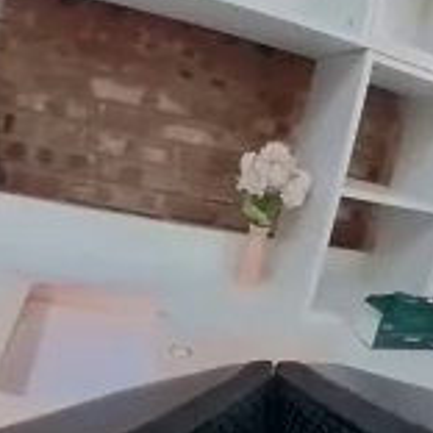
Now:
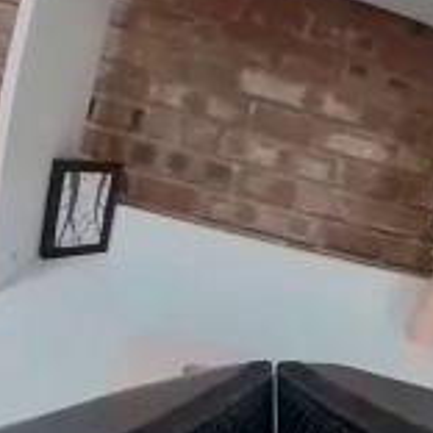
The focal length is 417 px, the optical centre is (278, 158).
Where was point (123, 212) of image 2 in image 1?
[1, 197]
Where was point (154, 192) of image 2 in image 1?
[26, 182]
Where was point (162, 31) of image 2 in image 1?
[26, 50]
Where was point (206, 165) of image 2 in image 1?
[68, 156]
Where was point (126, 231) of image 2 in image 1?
[5, 213]
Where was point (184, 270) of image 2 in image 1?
[53, 241]
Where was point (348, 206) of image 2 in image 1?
[185, 183]
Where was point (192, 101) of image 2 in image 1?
[54, 105]
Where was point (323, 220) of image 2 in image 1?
[166, 195]
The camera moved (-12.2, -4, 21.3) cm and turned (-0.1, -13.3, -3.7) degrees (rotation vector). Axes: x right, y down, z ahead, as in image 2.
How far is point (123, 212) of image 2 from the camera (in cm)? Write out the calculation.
In image 1: (1, 197)
Lens distortion: too large to triangulate
Estimated depth ≈ 65.6 cm
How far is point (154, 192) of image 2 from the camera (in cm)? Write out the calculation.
In image 1: (26, 182)
Lens distortion: too large to triangulate
Estimated depth ≈ 73.7 cm
